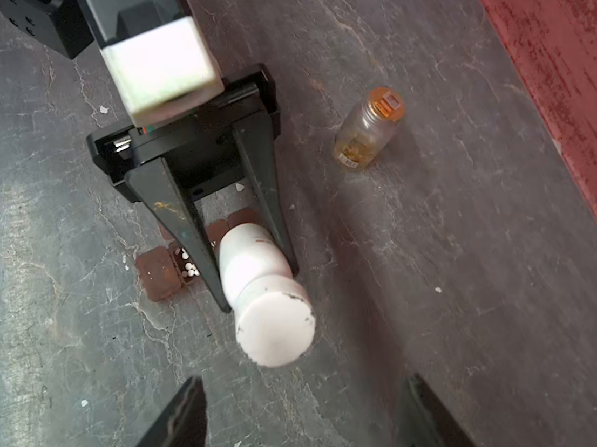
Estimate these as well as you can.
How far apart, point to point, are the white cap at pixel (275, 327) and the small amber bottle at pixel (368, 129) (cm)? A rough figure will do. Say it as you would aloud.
twenty-six centimetres
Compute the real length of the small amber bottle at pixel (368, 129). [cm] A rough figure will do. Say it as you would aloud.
nine centimetres
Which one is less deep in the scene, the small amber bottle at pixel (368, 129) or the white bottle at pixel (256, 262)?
the white bottle
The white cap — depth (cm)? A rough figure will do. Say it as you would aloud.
fourteen centimetres
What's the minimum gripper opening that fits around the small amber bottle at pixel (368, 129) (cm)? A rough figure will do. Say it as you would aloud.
five centimetres
